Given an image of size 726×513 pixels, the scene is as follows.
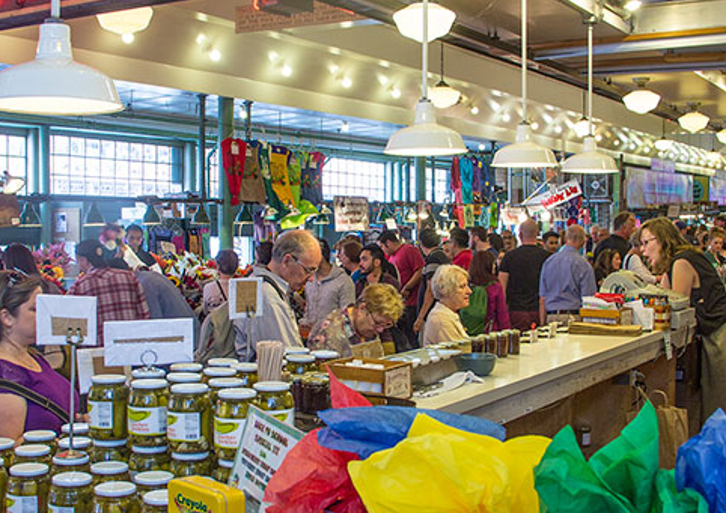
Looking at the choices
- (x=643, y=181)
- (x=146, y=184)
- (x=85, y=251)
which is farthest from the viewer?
(x=146, y=184)

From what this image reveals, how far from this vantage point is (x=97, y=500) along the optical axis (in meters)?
2.08

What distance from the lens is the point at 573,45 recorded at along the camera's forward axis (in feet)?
25.9

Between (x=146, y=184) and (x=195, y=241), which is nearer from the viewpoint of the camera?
(x=195, y=241)

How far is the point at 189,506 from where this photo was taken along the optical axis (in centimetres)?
186

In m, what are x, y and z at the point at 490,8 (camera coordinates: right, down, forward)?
(0.94, -1.83, 6.85)

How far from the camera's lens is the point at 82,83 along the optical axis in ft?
8.98

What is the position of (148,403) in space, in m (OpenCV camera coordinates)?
(-0.55, 0.38, 2.31)

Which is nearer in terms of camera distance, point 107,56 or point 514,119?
point 107,56

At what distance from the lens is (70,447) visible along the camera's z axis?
2.41 meters

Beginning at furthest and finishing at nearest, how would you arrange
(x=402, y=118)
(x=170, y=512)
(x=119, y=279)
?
(x=402, y=118) > (x=119, y=279) > (x=170, y=512)

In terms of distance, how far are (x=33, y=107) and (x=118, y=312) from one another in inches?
101

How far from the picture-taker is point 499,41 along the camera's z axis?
7.52 m

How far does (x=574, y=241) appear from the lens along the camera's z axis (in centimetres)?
847

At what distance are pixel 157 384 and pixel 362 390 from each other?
873mm

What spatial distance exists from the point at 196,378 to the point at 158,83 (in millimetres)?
5172

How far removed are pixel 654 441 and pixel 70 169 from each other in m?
19.7

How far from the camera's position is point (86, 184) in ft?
65.6

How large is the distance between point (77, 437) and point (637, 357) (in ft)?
13.1

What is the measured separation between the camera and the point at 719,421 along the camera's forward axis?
1.28 metres

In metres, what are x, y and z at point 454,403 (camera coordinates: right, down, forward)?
(0.33, 0.54, 3.36)

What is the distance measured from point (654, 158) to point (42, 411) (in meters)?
15.9

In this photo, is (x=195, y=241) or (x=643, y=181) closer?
(x=195, y=241)
